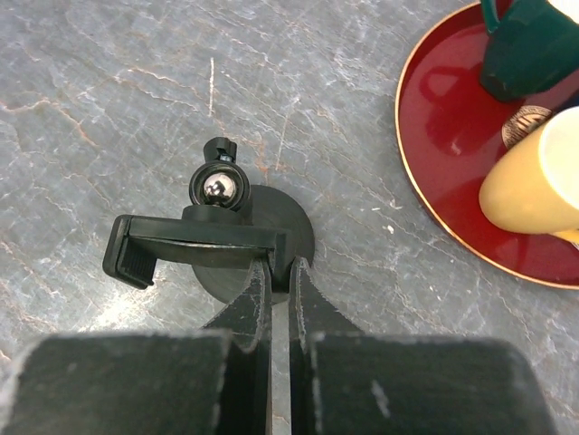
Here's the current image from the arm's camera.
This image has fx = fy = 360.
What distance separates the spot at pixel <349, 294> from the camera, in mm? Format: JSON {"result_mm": 318}
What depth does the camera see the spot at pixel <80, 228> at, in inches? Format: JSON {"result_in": 13.0}
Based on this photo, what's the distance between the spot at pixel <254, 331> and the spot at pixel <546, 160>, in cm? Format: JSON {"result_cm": 25.4}
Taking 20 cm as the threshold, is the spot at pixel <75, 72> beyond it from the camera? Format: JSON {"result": true}
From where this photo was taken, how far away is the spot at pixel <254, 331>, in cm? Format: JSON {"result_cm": 7.7}
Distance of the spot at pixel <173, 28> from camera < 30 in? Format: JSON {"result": true}
